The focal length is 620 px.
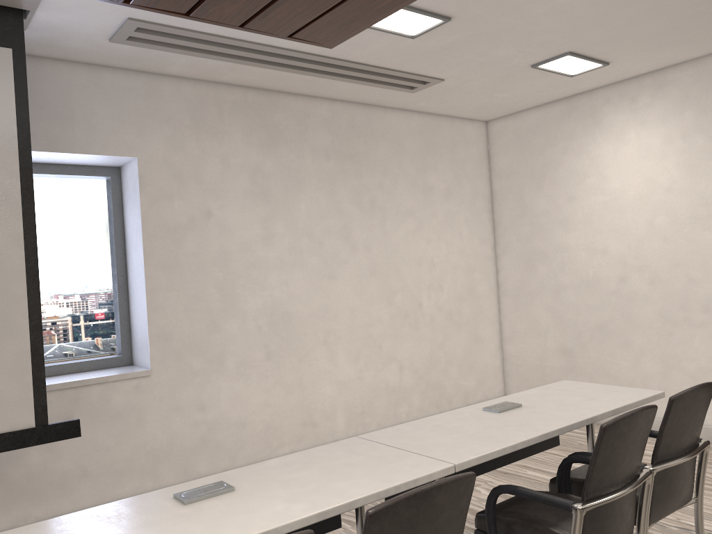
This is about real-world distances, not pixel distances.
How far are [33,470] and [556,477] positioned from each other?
9.76 feet

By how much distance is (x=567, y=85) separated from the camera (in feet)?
17.0

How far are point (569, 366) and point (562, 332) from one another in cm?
32

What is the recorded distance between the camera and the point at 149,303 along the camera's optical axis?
4130 millimetres

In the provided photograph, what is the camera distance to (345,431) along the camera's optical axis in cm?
506

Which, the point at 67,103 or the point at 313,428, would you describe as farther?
the point at 313,428

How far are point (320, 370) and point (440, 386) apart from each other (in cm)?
136

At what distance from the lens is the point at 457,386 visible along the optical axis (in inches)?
231

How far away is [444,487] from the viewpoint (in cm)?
157

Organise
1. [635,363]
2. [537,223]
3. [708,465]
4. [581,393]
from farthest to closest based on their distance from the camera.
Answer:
[537,223]
[635,363]
[708,465]
[581,393]

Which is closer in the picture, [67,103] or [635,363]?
[67,103]

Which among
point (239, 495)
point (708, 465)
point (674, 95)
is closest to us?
point (239, 495)

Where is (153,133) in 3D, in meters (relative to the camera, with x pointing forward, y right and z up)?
(4.20, -1.38, 0.91)

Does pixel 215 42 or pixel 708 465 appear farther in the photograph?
pixel 708 465

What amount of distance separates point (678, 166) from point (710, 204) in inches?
15.3

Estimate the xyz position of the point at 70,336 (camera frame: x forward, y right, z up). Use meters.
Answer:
(4.22, -1.95, -0.48)

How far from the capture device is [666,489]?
8.20ft

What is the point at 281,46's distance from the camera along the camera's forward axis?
3.89 m

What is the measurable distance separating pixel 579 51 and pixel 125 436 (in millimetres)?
4048

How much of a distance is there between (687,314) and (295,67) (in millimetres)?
3528

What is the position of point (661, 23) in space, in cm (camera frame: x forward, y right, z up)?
(392, 194, 155)

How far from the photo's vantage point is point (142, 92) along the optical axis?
4.17 meters

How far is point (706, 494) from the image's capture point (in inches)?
147
